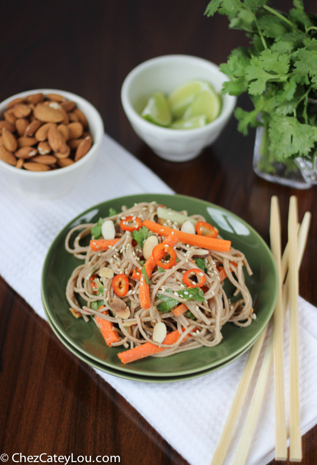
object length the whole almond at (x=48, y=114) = 2.7 centimeters
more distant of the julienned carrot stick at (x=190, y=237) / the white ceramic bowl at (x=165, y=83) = the white ceramic bowl
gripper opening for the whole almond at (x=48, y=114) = 1.5 centimeters
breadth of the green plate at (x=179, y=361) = 18.1 centimeters
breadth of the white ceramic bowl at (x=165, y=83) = 10.6 centimeters
